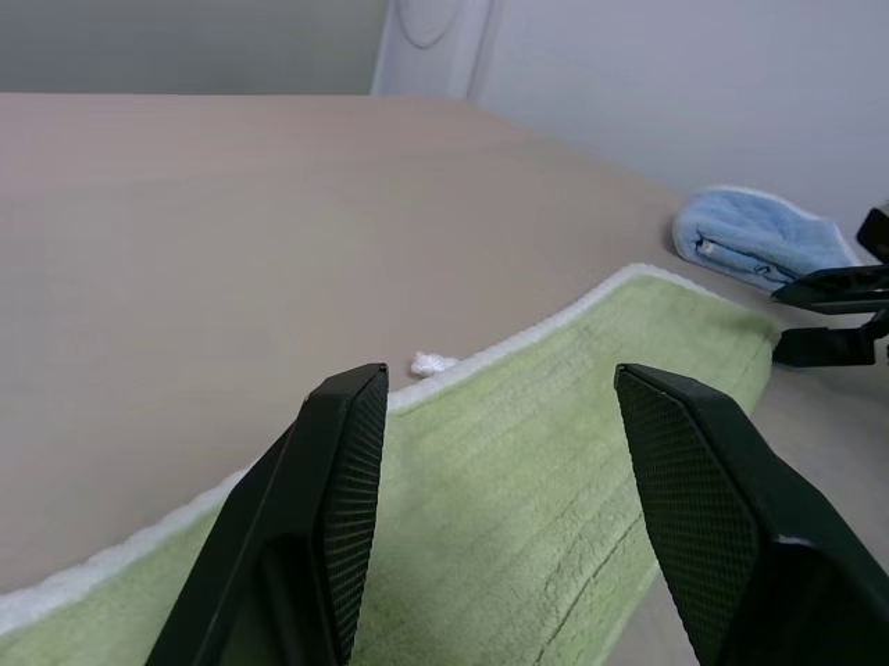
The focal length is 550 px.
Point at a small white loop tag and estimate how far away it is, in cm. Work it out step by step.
Location: (432, 365)
Edge pixels: (409, 364), (446, 369)
Size in pixels = √((446 - 409)² + (369 - 364)²) = 37 px
True size ≈ 1.7 cm
Depth = focal length · true size / size in pixels = 550 · 1.7 / 37 = 25.3 cm
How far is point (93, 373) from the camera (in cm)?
20.8
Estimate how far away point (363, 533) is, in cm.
7.8
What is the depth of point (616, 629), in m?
0.16
